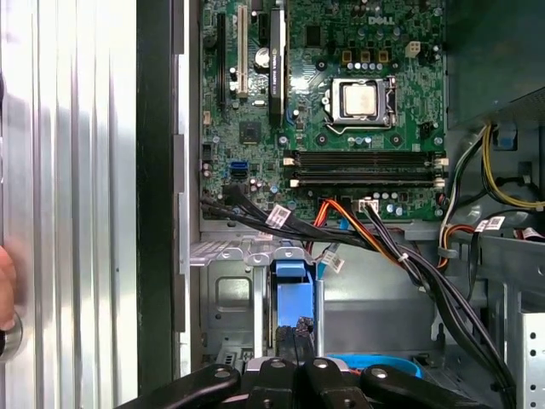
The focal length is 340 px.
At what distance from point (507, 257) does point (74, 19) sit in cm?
46.1

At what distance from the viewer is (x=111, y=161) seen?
35.0 centimetres

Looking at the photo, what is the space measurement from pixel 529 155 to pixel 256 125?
0.288 m

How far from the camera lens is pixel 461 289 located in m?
0.282

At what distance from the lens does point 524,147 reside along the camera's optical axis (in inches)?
13.84

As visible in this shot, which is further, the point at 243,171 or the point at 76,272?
the point at 76,272

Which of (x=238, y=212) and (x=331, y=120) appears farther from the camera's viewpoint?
(x=331, y=120)

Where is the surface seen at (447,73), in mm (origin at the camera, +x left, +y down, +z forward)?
(-182, -140, 346)

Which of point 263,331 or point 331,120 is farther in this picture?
point 331,120

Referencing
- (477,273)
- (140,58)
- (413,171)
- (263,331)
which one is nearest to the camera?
(140,58)

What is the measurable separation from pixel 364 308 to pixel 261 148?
0.648ft

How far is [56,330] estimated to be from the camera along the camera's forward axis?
34.9 cm

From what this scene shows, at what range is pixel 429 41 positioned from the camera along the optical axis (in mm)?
340

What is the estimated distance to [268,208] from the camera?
334 millimetres

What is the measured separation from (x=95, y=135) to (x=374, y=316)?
349mm

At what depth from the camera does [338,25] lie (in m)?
0.338

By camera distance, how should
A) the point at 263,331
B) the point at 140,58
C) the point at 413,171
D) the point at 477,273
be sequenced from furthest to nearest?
1. the point at 413,171
2. the point at 477,273
3. the point at 263,331
4. the point at 140,58

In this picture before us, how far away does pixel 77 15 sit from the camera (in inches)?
13.70

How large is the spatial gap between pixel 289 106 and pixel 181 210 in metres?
0.195

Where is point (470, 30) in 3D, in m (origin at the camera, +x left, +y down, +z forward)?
(-0.183, -0.165, 0.308)

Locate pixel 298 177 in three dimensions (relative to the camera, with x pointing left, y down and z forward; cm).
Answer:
(-2.5, -2.9, 32.1)

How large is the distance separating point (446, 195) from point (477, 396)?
0.603 feet

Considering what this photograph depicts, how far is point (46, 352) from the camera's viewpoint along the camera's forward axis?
349mm
